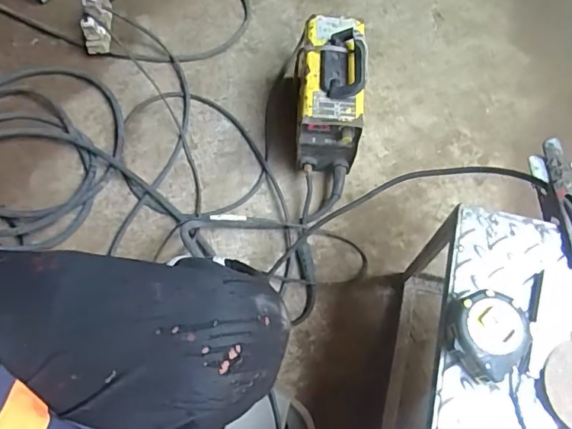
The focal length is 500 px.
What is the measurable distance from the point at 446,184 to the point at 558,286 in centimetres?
40.8

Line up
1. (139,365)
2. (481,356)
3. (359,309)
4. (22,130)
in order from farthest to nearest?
(22,130) > (359,309) > (481,356) > (139,365)

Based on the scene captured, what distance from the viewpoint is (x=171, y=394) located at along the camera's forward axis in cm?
31.4

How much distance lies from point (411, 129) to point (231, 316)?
748mm

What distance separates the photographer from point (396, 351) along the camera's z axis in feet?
2.66

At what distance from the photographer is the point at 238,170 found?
94.9 centimetres

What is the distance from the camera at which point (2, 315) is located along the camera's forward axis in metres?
0.30

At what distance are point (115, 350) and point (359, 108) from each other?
1.926 feet

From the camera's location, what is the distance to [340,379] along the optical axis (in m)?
0.80

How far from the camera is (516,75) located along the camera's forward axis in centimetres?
106.8

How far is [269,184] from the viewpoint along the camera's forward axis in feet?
3.07

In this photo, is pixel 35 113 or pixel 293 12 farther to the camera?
pixel 293 12

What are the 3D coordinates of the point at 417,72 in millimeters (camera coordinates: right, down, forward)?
(280, -303, 1051)

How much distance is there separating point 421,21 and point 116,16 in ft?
2.15

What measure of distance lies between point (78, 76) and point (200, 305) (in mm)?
833

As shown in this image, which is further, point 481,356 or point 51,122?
point 51,122

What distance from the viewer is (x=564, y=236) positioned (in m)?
0.57

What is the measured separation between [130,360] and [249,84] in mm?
791

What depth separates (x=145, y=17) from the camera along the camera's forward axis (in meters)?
1.06

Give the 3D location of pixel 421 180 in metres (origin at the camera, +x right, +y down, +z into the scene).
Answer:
(0.258, -0.064, 0.943)

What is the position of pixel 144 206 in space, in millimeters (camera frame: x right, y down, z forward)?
(-253, -14, 899)

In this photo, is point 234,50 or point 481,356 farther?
point 234,50

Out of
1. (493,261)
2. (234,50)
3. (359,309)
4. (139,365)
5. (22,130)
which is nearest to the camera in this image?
(139,365)
